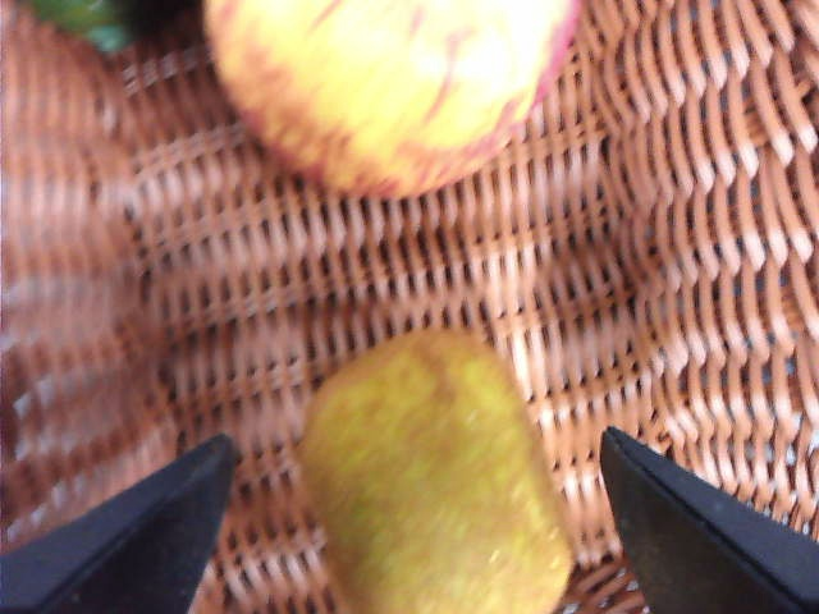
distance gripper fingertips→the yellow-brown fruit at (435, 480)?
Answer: ~1.3 cm
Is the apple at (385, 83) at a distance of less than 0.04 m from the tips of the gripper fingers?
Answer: no
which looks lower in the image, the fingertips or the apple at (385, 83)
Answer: the fingertips
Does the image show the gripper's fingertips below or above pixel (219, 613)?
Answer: above
